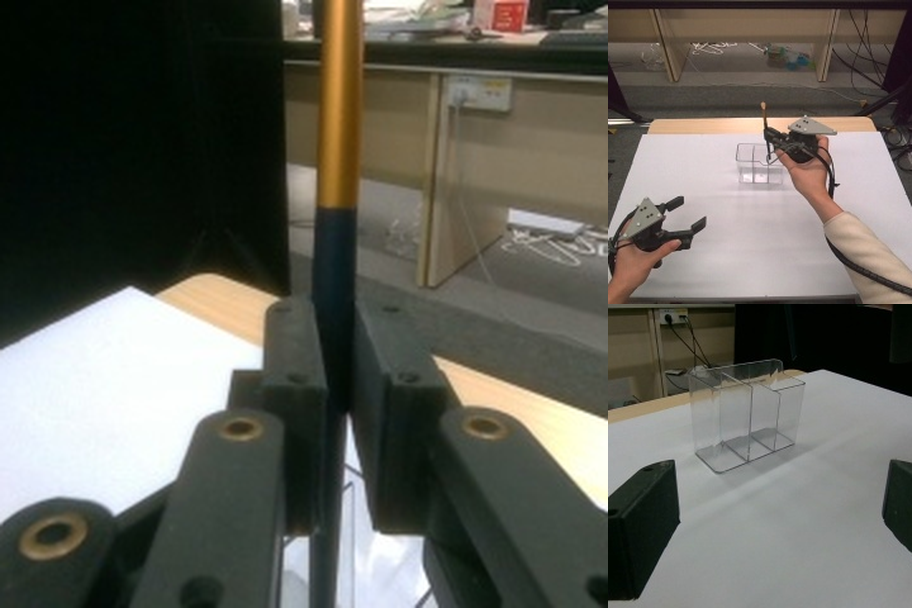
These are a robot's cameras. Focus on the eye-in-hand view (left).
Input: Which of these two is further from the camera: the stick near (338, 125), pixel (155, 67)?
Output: pixel (155, 67)
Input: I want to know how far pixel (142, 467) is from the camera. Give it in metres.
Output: 0.353 m
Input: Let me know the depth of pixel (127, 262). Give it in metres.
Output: 1.154 m
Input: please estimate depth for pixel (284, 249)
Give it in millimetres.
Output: 1506 mm
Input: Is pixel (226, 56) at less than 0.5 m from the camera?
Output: no
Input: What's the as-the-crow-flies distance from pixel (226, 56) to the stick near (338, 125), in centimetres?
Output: 123.2 cm
